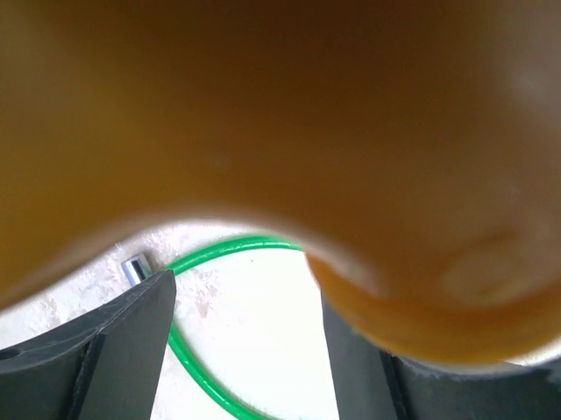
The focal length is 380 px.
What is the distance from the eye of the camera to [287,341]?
13.02 inches

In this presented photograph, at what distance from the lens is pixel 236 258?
12.81 inches

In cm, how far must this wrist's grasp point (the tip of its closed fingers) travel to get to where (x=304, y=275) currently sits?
17.7

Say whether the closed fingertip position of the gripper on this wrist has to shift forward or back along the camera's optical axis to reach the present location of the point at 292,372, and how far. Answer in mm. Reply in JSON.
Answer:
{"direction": "forward", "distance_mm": 187}

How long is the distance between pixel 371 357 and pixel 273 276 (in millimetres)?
249

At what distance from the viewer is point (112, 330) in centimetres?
8.2

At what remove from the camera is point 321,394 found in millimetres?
334

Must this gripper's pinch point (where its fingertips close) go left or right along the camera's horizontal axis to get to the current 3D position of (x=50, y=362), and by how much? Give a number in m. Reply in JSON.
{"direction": "left", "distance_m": 0.023}

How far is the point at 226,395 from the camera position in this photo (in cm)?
34.6

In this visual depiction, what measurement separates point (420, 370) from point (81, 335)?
0.220 ft

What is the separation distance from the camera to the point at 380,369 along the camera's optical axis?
0.232 feet

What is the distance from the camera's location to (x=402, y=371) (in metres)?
0.06

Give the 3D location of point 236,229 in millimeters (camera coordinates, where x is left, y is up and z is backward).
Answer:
(38, -17, -320)

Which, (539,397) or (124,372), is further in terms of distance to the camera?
(124,372)

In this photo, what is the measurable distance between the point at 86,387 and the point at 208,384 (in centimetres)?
30.2

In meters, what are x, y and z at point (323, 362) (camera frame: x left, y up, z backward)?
(-0.038, -0.134, -0.329)

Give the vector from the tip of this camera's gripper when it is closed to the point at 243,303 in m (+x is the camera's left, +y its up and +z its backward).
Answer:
(0.020, -0.057, -0.183)

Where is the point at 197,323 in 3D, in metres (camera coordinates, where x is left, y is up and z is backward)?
(0.076, -0.104, -0.340)

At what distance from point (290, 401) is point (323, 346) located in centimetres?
6.3

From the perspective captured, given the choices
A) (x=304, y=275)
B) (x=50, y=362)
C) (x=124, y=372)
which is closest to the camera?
(x=50, y=362)

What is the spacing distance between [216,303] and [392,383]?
0.28 m

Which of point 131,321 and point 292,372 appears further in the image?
point 292,372

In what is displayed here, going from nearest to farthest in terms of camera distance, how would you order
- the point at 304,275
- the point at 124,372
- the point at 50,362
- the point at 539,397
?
1. the point at 539,397
2. the point at 50,362
3. the point at 124,372
4. the point at 304,275

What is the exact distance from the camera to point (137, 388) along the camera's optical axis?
0.318ft

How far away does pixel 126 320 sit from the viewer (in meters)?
0.09

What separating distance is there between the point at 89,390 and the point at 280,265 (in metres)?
0.25

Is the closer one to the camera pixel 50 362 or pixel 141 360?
pixel 50 362
